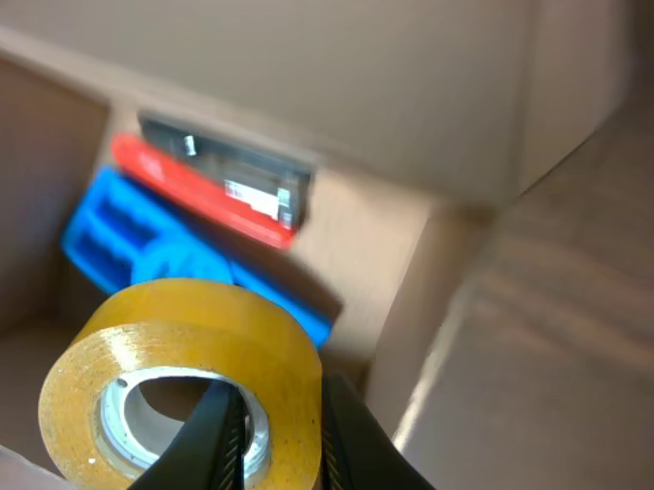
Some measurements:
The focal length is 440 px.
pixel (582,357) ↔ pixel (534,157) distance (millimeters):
102
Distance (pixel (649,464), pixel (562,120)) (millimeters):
175
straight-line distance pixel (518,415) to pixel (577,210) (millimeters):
108
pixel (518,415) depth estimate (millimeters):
236
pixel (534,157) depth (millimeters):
225
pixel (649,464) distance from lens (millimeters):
233
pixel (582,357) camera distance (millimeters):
231
